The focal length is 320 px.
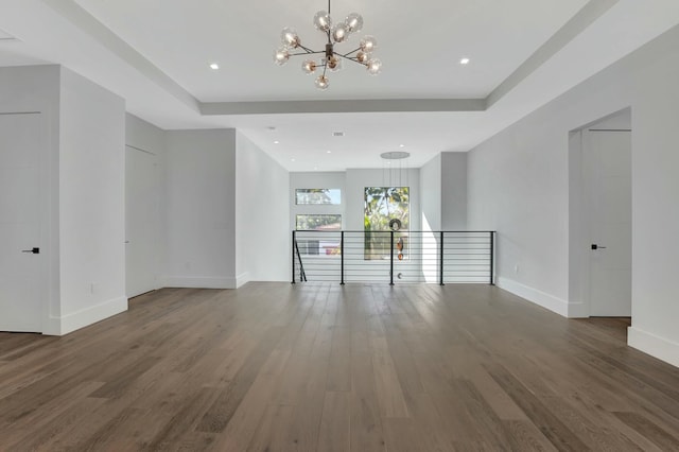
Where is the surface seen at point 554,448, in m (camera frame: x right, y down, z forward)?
(1.08, 1.12, 1.61)

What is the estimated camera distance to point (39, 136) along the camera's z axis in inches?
128

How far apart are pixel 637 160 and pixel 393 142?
13.6 ft

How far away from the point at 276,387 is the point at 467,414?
4.03ft

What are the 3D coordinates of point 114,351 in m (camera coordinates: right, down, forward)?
(-1.99, 1.11, 2.82)

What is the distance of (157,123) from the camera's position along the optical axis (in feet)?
17.1

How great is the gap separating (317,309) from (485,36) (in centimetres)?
353

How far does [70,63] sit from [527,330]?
5457 millimetres

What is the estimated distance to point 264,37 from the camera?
3.09 meters

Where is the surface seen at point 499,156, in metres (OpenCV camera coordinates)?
(2.87, -1.25, 5.75)

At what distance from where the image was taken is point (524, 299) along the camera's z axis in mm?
4777

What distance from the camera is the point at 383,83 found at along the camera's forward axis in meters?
4.03

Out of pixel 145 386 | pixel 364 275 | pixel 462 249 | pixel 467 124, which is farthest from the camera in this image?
pixel 364 275

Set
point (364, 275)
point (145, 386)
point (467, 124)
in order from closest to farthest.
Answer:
1. point (145, 386)
2. point (467, 124)
3. point (364, 275)

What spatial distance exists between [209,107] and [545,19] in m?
4.22

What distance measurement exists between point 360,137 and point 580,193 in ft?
12.0

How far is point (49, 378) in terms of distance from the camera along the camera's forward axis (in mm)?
2338

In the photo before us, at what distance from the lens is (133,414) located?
6.18 ft

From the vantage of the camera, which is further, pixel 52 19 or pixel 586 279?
pixel 586 279

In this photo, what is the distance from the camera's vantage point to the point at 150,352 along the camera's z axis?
2.80 meters

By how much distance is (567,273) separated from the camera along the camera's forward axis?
390cm

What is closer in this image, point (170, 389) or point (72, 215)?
point (170, 389)

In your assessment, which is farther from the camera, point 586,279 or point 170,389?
point 586,279
